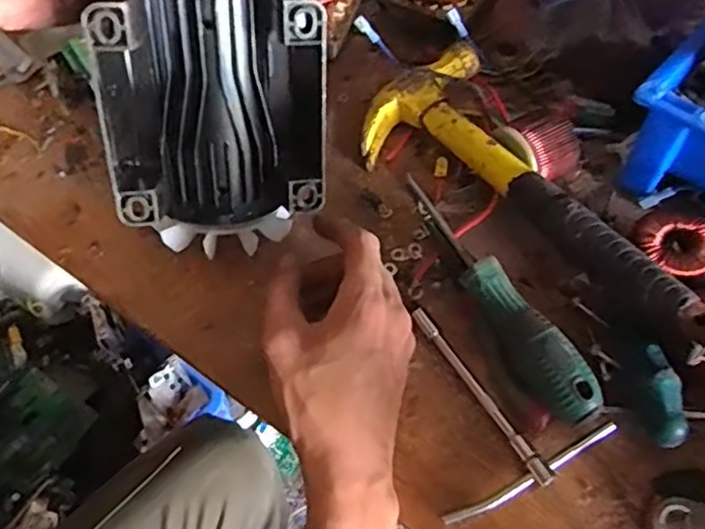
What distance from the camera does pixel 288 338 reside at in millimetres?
342

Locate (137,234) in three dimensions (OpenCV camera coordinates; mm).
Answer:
(-161, -23, 468)

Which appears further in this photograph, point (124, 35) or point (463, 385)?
point (463, 385)

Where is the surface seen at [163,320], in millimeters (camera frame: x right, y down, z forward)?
(-130, 39, 433)

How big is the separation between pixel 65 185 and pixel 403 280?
0.282 metres

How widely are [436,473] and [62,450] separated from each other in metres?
0.471

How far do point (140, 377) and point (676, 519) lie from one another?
2.002 ft

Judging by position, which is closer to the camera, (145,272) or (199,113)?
(199,113)

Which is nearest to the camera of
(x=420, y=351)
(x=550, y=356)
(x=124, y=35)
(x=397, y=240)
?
(x=124, y=35)

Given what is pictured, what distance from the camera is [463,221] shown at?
1.499 ft

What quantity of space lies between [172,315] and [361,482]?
0.188 meters

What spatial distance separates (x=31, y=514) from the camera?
0.683 m

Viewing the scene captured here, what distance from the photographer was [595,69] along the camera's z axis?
0.492 m

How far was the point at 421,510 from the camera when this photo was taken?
0.351 meters

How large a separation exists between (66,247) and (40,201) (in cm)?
5.6

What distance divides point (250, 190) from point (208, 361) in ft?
0.382

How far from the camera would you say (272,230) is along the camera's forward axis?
0.427m

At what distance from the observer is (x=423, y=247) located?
17.68 inches

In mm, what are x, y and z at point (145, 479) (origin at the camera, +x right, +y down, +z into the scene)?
(-175, 181, 529)

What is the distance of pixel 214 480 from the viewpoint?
1.746ft

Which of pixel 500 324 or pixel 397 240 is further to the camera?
pixel 397 240

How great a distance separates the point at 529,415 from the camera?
372 mm

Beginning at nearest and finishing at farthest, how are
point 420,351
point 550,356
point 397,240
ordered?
point 550,356, point 420,351, point 397,240
